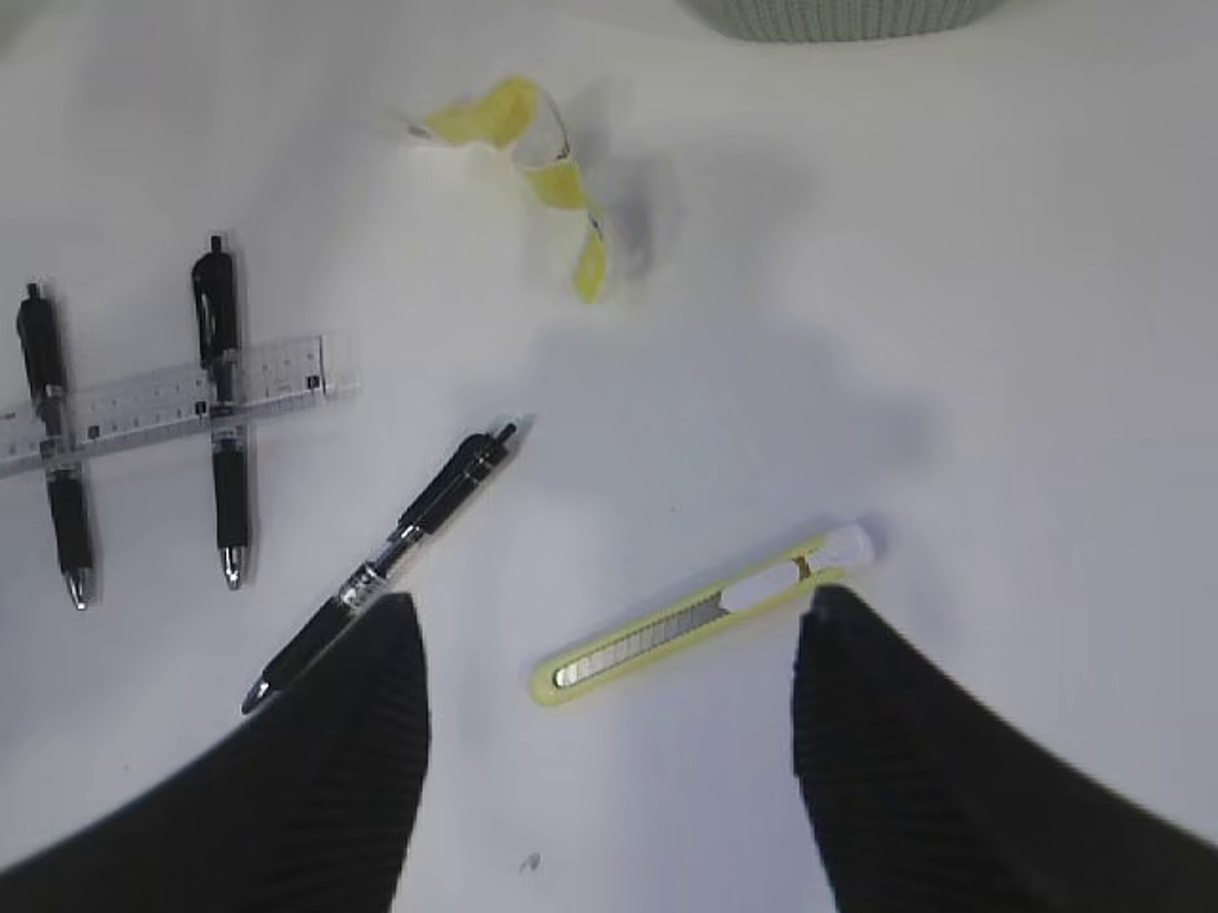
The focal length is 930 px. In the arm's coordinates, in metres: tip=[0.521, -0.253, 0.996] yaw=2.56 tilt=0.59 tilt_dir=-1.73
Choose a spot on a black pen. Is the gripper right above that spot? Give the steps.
Black pen: at (381, 565)
Where the gripper would land: (753, 553)
Error right in the picture ~ -0.138 m
Error up in the picture ~ -0.003 m
Picture right, in the arm's axes = (cos(yaw), sin(yaw)) = (cos(2.56), sin(2.56)) = (-0.836, 0.549)
Picture up, in the arm's axes = (-sin(yaw), cos(yaw)) = (-0.549, -0.836)
Move = error right * picture right + error up * picture up = -0.138 * (-0.836, 0.549) + (-0.003) * (-0.549, -0.836) = (0.117, -0.073) m
New position = tip + move = (0.521, -0.253) + (0.117, -0.073) = (0.638, -0.326) m
Length of the move = sqrt(0.117**2 + (-0.073)**2) = 0.138 m
Lined up (within 0.02 m)? 0.138 >= 0.02, so no
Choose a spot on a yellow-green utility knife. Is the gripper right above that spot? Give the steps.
Yellow-green utility knife: at (705, 617)
Where the gripper would land: (753, 553)
Error right in the picture ~ -0.016 m
Error up in the picture ~ -0.020 m
Picture right, in the arm's axes = (cos(yaw), sin(yaw)) = (cos(2.56), sin(2.56)) = (-0.836, 0.549)
Picture up, in the arm's axes = (-sin(yaw), cos(yaw)) = (-0.549, -0.836)
Move = error right * picture right + error up * picture up = -0.016 * (-0.836, 0.549) + (-0.020) * (-0.549, -0.836) = (0.024, 0.008) m
New position = tip + move = (0.521, -0.253) + (0.024, 0.008) = (0.545, -0.245) m
Length of the move = sqrt(0.024**2 + 0.008**2) = 0.025 m
Lined up (within 0.02 m)? 0.025 >= 0.02, so no
